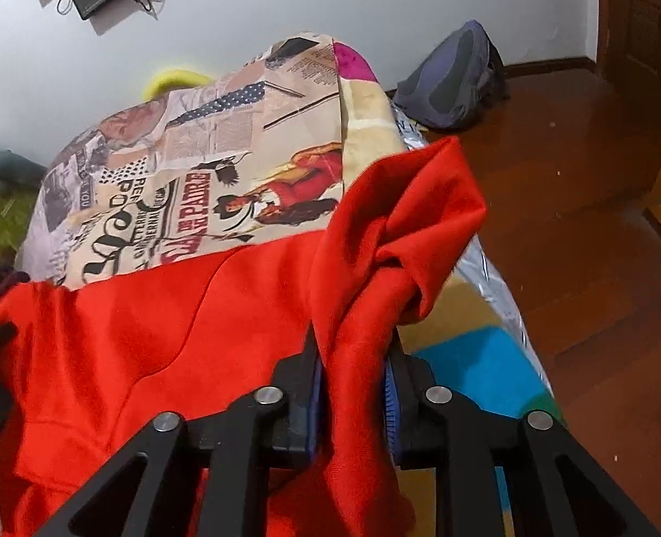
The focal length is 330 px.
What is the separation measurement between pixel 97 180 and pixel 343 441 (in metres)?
0.666

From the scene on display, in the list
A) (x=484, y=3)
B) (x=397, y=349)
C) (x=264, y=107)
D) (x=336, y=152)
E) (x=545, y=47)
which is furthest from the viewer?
(x=545, y=47)

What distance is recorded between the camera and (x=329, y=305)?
102mm

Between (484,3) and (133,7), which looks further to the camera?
(484,3)

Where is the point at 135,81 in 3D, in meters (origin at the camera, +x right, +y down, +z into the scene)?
(-0.839, -0.769, 1.057)

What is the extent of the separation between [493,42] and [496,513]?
1.721 metres

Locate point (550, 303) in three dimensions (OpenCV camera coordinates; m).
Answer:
(0.547, 0.096, 0.696)

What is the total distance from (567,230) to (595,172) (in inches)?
12.54

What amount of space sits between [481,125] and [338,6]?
742mm

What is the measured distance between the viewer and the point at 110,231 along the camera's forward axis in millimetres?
348

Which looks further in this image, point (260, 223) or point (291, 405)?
point (260, 223)

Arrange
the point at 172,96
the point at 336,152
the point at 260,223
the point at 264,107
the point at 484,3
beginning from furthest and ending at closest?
the point at 484,3 > the point at 172,96 > the point at 264,107 > the point at 336,152 > the point at 260,223

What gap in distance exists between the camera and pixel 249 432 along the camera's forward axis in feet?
0.216

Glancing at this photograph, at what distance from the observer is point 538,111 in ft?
3.543

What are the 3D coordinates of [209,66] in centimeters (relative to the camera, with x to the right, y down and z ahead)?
(-50.4, -80.9, 110.2)

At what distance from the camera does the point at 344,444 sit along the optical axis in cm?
8.1

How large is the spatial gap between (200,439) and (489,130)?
1329 mm

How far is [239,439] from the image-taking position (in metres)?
0.064

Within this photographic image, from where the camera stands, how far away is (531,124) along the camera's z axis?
1.049 metres

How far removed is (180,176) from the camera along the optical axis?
0.449 meters

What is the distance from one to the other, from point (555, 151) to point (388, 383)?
1.247 m

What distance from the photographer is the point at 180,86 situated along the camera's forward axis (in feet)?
3.663

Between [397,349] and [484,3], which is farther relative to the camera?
[484,3]
